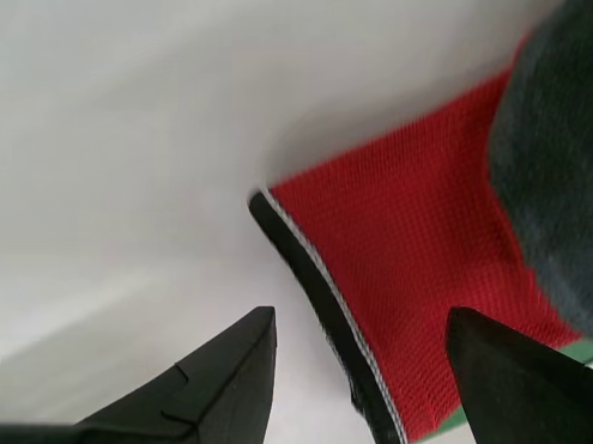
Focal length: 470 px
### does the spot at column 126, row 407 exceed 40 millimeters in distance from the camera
Yes

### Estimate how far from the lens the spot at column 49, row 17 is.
Approx. 120 millimeters

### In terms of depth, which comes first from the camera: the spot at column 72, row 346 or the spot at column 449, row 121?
The spot at column 449, row 121

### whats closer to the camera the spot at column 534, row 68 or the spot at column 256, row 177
The spot at column 534, row 68

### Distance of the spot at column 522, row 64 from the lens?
Approx. 106 millimeters

